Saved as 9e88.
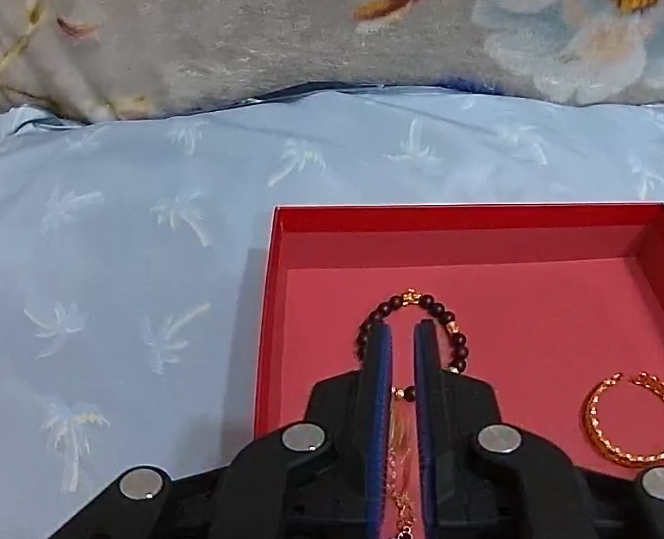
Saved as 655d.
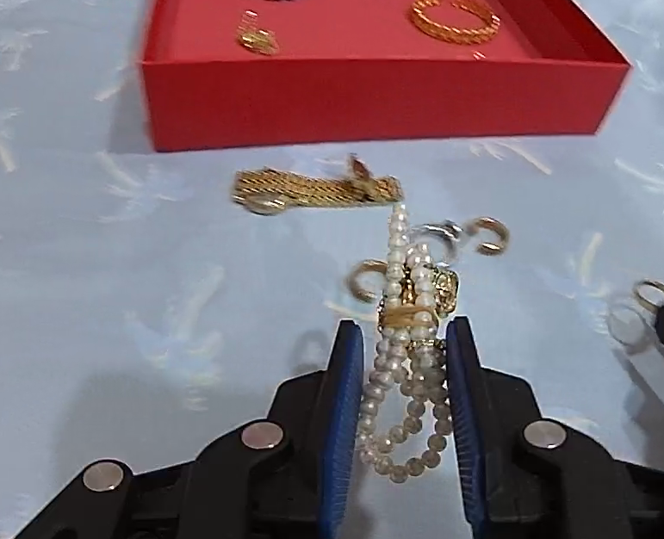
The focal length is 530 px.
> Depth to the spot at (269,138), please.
Estimated at 0.235 m.
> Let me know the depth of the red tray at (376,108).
Around 0.230 m.
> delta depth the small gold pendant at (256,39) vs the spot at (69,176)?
Just about 0.070 m.
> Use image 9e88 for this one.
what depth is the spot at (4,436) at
0.241 m, roughly.
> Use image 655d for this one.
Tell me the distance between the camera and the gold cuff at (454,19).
Close to 0.325 m.
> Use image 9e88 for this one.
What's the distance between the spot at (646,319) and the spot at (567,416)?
Around 0.092 m, point to point.
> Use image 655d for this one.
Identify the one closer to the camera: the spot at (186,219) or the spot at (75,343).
The spot at (75,343) sits closer.
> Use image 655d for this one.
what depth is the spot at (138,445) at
Roughly 0.156 m.
